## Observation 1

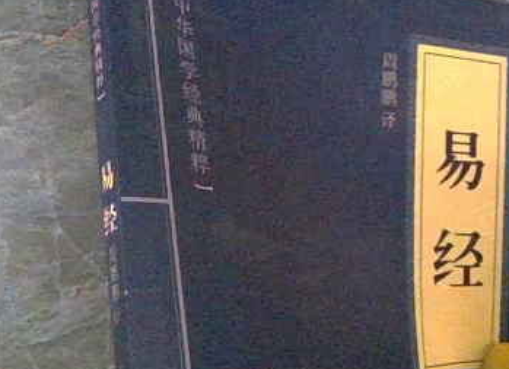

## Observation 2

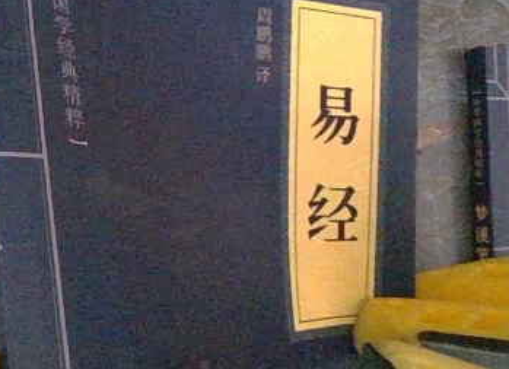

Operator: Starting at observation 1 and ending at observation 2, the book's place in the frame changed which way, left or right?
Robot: Left
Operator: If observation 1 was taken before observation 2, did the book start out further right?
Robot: Yes
